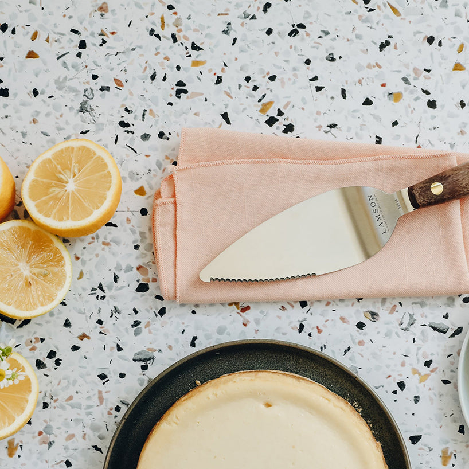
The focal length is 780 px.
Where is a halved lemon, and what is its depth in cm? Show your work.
Pixel: (72, 188)
Edges: (32, 218), (112, 157)
Size in the image = sqrt((112 - 32)^2 + (218 - 157)^2) = 101 px
True size: about 6.3 cm
Depth = focal length * true size / size in the image = 780 * 6.3 / 101 = 48.7 cm
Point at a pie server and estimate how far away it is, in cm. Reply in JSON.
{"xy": [364, 218], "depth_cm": 50.8}
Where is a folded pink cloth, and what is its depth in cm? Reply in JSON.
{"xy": [291, 178], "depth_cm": 51.3}
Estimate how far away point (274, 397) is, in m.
0.494
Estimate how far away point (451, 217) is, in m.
0.515
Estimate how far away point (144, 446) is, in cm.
50.1
